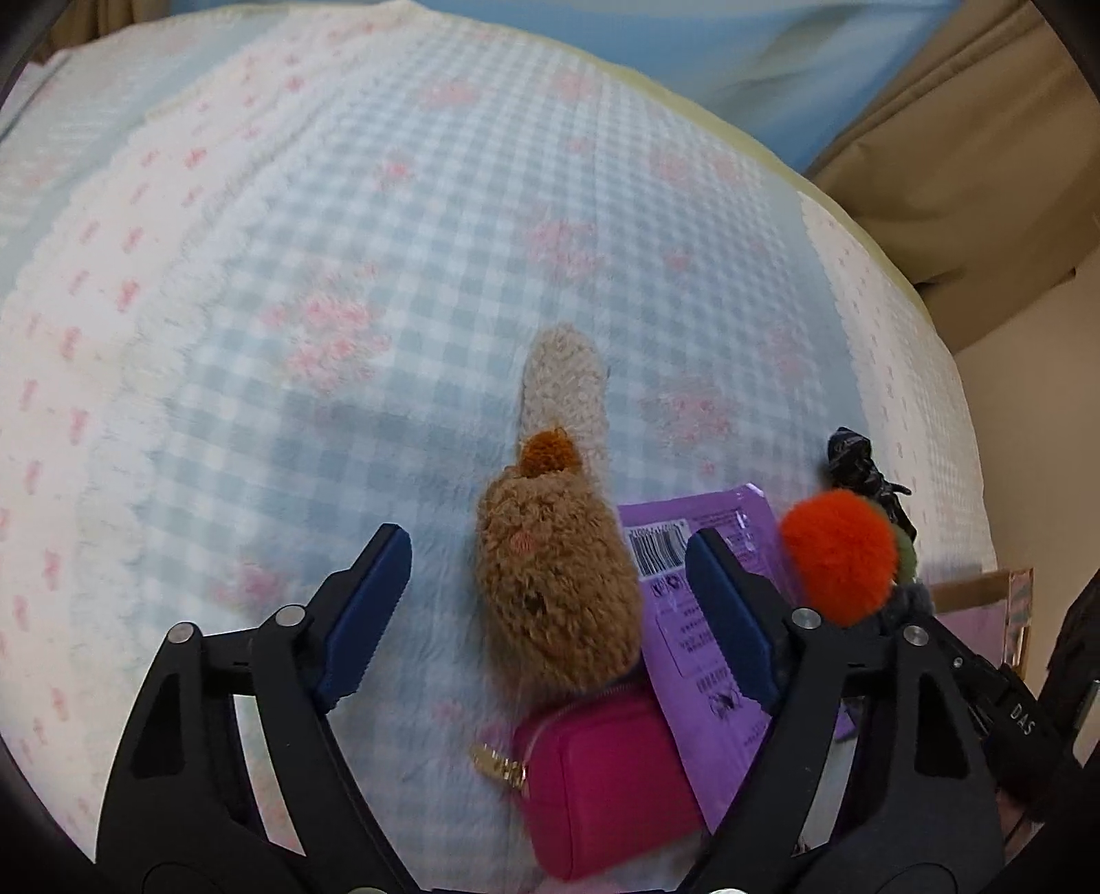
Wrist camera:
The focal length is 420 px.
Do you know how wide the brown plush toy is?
3.6 centimeters
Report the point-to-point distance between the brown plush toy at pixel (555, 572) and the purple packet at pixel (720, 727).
8.7 centimeters
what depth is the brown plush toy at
10.4 centimeters
